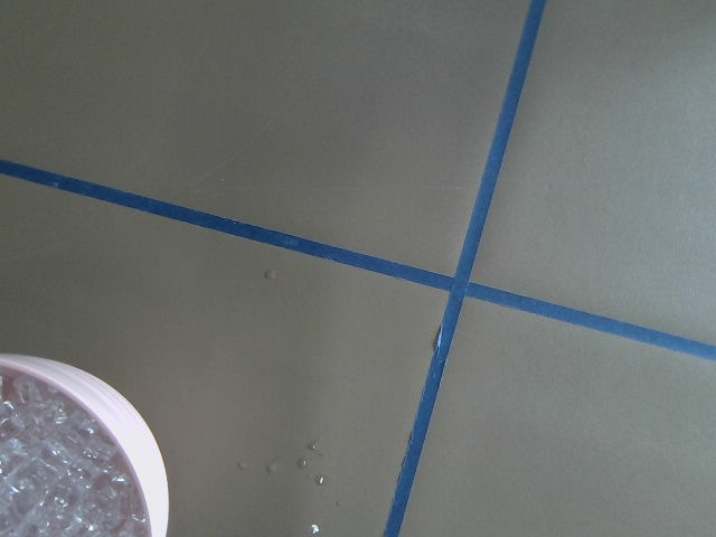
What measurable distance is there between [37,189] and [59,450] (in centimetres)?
17.8

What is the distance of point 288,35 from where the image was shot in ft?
1.162

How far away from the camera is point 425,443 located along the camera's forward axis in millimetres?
362

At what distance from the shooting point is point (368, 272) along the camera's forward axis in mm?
359

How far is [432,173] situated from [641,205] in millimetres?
145

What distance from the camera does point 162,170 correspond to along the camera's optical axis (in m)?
0.359

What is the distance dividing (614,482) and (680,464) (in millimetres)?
48

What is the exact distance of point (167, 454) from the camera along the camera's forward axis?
36.6 centimetres

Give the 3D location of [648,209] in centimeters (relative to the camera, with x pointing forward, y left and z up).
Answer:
(35.4, -19.8, 3.9)

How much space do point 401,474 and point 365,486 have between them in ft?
0.087

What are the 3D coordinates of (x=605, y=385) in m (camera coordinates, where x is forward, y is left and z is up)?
(0.359, -0.171, -0.082)

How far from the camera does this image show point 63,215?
362 mm

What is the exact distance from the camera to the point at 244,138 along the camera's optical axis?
35.7 centimetres

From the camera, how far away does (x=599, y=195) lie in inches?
13.94

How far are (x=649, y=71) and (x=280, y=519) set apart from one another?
40.2cm

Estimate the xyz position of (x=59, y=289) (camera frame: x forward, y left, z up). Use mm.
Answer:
(363, 211, -16)

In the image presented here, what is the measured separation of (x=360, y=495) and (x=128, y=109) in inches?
12.39

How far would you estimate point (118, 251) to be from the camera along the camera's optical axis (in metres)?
0.362
